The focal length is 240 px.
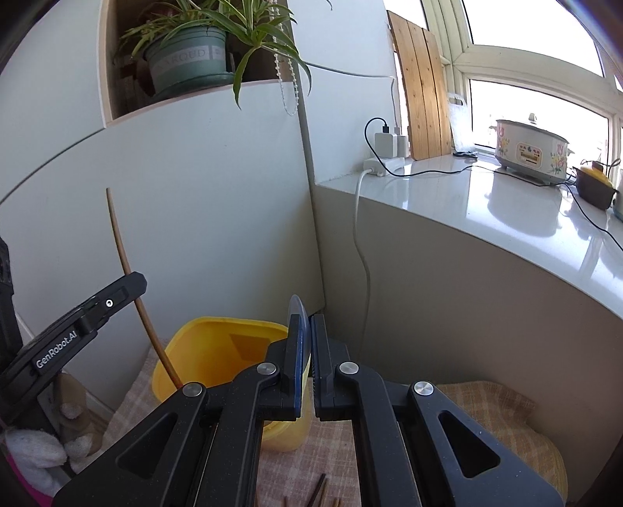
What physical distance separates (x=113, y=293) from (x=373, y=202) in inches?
12.85

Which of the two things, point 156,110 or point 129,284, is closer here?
point 129,284

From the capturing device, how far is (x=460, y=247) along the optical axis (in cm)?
24.0

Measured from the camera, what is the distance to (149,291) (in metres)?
0.33

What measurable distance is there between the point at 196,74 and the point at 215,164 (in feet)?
0.50

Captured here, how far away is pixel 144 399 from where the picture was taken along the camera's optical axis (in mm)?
270

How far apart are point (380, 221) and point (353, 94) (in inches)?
11.26

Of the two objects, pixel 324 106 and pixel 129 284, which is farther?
pixel 324 106

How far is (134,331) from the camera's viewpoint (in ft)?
1.10

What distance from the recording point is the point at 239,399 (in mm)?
61

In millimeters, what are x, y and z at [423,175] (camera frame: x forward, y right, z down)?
(426, 234, -170)

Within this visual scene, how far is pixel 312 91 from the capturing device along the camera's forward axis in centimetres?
34.9

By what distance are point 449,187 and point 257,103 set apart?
0.35m

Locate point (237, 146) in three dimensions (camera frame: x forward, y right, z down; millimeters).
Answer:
(334, -109, -176)

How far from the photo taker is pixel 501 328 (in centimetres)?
21.8

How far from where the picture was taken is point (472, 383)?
245 millimetres

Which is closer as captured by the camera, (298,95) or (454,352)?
(454,352)
